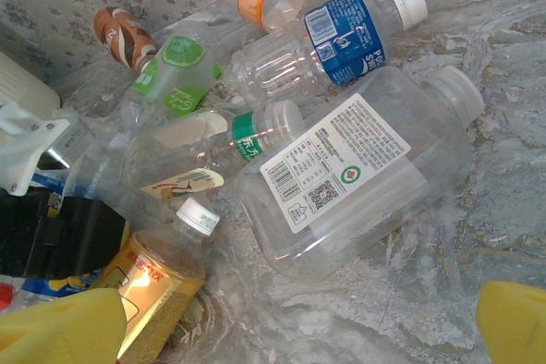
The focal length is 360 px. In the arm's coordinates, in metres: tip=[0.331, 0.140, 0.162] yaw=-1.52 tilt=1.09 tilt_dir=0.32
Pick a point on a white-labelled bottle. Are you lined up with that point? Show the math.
White-labelled bottle: pixel (360, 171)
Where the gripper would land if lowered vertically: (418, 353)
Offset right in the image ≈ -0.004 m
Offset up in the image ≈ 0.091 m
Image right, in the arm's axes = (cos(yaw), sin(yaw)) = (cos(-1.52), sin(-1.52)) = (0.051, -0.999)
Image up, in the arm's axes = (-sin(yaw), cos(yaw)) = (0.999, 0.051)
Move = offset right * image right + offset up * image up = -0.004 * (0.051, -0.999) + 0.091 * (0.999, 0.051) = (0.091, 0.009) m
Goal = tip + move = (0.331, 0.140) + (0.091, 0.009) = (0.422, 0.149) m
Length of the move = sqrt(0.091^2 + 0.009^2) = 0.091 m
Lined up (within 0.02 m)? 0.091 >= 0.02, so no
